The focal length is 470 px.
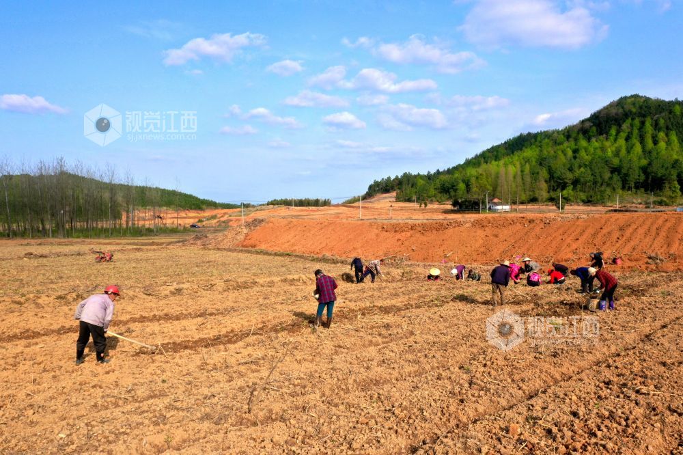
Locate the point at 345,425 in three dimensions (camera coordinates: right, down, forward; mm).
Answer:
(53, 2367, 5551)

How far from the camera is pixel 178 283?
53.6ft

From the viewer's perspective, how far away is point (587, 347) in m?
8.36

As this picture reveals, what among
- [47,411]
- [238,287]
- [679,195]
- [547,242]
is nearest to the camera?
[47,411]

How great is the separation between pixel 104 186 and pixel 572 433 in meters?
60.7

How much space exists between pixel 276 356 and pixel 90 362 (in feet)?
10.6

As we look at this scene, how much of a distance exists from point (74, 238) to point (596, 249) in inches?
1949

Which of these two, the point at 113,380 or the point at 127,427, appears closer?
the point at 127,427

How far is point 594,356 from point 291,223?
32.0 metres

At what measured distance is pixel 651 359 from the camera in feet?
24.8

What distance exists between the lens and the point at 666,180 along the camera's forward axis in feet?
187

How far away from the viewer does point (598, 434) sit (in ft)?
16.8

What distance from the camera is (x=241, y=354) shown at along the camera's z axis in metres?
8.50

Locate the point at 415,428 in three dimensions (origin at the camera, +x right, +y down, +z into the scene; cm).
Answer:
(87, 236, 548)

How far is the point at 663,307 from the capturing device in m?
11.5

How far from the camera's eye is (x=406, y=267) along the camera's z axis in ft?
68.7

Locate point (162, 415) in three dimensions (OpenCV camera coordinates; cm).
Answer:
(-228, 240, 595)

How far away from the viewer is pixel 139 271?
20734 millimetres

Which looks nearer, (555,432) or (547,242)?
(555,432)

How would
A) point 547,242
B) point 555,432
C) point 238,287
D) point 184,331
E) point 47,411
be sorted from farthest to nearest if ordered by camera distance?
point 547,242 → point 238,287 → point 184,331 → point 47,411 → point 555,432

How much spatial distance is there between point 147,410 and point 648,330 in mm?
9368

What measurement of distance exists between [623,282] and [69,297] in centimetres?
1771
